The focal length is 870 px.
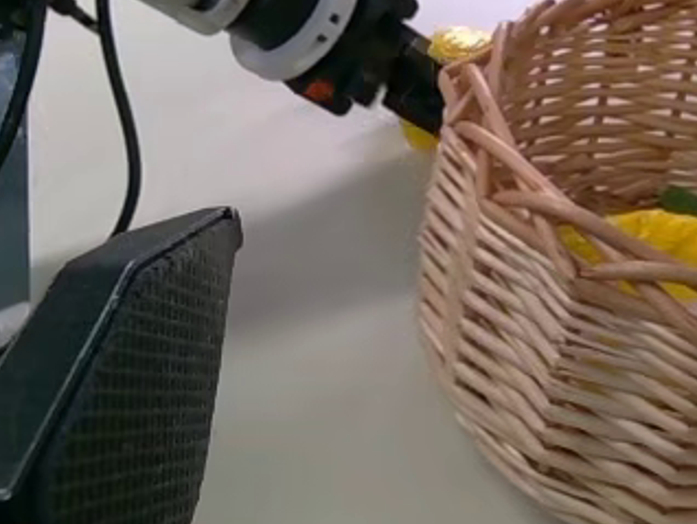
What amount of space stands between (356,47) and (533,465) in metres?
0.179

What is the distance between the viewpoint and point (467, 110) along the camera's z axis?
24.7cm

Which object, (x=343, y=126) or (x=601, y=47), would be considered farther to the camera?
(x=343, y=126)

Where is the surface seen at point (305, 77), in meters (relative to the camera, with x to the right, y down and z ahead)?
(-0.016, -0.073, 0.342)

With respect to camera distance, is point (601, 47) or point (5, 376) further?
point (601, 47)

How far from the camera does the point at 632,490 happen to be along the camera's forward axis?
22.0cm

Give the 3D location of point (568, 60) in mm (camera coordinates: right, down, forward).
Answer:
(80, -73, 304)

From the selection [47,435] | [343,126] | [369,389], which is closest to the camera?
[47,435]

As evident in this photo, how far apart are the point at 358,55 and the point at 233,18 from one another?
54 millimetres

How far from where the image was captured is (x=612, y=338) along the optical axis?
7.80 inches

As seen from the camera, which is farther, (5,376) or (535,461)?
(535,461)

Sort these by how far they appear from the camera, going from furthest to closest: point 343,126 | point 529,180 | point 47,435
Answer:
point 343,126 > point 529,180 > point 47,435

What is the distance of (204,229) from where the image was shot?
9.4 centimetres

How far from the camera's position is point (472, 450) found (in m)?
0.278

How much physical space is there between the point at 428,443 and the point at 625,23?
167mm

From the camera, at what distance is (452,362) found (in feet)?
0.858

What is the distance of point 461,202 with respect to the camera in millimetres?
239

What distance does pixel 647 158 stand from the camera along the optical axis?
1.119 ft

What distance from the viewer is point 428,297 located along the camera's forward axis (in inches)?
10.80

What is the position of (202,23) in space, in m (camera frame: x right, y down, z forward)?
(-0.050, -0.084, 0.306)

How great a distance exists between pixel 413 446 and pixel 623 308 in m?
0.109

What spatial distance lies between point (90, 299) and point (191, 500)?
26mm

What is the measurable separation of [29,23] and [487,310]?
183 millimetres
